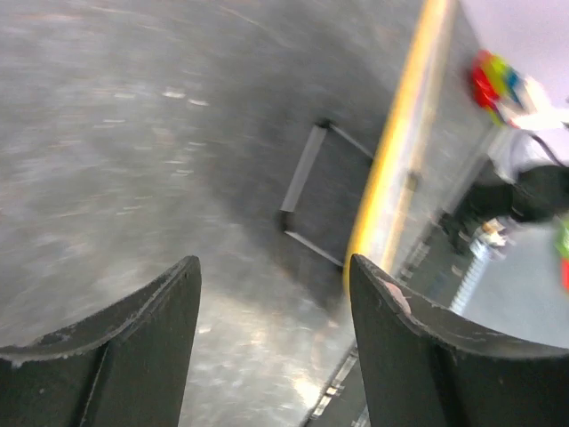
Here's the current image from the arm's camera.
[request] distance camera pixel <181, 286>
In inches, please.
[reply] 4.6 inches
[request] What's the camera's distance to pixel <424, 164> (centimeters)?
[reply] 58.6 centimeters
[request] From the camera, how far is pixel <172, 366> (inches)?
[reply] 4.1 inches
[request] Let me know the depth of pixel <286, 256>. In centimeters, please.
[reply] 42.3 centimeters
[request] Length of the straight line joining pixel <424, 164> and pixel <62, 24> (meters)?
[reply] 0.489 meters
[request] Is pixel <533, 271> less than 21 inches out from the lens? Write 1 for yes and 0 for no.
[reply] 0
